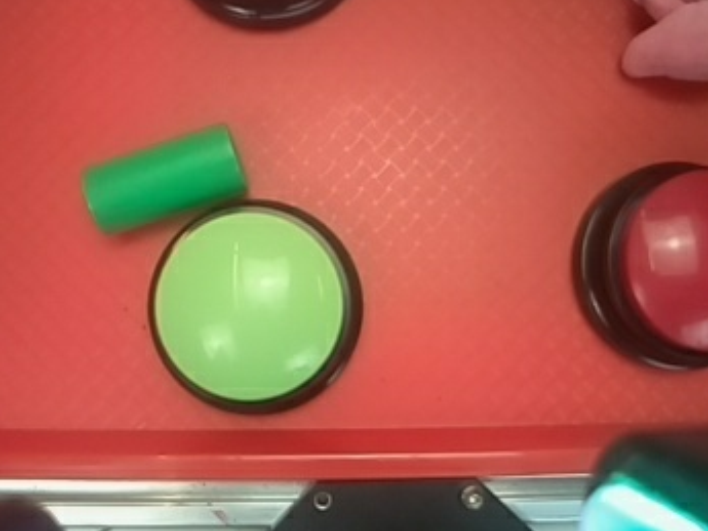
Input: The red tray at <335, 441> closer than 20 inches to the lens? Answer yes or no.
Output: Yes
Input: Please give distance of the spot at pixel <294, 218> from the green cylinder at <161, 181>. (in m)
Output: I get 0.054 meters.
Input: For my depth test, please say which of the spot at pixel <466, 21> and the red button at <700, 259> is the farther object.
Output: The spot at pixel <466, 21> is deeper.
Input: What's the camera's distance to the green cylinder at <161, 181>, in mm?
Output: Its depth is about 263 millimeters.
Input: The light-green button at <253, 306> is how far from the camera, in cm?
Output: I'd estimate 25.3 centimeters.
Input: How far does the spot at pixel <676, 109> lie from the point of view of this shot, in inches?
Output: The camera is 11.9 inches from the spot at pixel <676, 109>.
